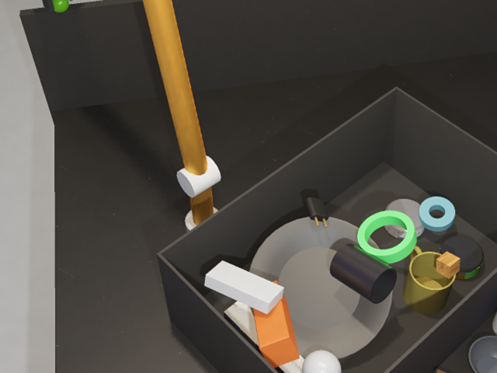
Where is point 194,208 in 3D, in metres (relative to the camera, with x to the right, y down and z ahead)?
(-0.106, 0.044, 1.451)

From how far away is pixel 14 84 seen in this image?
9.200 feet

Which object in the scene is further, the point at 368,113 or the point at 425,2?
the point at 425,2

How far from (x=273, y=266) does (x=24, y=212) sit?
1.307 metres

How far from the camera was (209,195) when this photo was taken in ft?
4.686

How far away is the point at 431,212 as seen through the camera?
154.3 cm

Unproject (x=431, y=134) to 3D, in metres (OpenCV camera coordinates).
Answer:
(0.362, -0.104, 1.462)

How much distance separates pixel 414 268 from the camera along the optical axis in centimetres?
139.9

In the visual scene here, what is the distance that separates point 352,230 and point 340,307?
0.142 m

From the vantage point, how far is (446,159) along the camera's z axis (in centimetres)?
146.8

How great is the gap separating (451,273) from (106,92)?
905 millimetres

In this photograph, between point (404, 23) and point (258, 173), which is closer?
point (258, 173)

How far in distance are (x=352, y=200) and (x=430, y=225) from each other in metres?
0.186

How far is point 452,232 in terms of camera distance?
1.508 m

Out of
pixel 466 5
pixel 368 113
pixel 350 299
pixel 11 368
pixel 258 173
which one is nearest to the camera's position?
pixel 350 299

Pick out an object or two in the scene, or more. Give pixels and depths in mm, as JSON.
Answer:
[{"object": "cube", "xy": [448, 265], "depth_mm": 1316}]

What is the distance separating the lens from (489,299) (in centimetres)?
128.3

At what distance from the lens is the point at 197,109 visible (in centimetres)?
175.8
